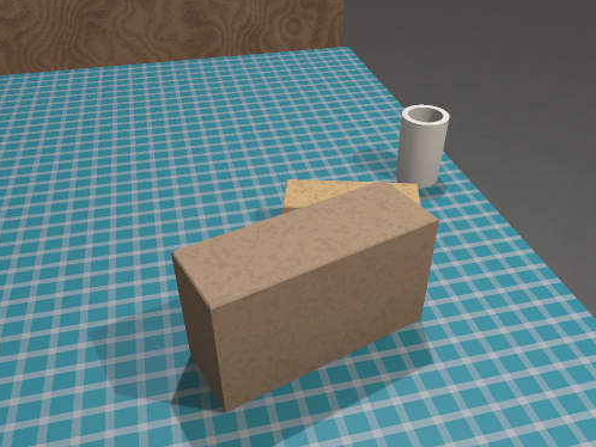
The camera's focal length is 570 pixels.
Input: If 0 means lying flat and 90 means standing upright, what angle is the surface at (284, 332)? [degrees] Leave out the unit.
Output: 90
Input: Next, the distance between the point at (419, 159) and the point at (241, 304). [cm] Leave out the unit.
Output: 23.2
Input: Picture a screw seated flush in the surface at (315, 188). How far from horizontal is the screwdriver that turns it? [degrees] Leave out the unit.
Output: 90
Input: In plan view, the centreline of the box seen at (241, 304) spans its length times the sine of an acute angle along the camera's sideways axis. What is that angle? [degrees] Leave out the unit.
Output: 60
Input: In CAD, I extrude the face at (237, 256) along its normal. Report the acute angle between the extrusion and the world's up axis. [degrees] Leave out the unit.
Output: 0
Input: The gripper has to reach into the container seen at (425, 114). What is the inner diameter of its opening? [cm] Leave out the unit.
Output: 2.6
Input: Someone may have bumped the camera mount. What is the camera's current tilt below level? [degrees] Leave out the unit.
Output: 35
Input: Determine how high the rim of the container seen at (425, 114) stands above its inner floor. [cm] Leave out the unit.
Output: 4.9
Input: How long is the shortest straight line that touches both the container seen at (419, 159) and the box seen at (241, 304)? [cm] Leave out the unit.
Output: 11.2
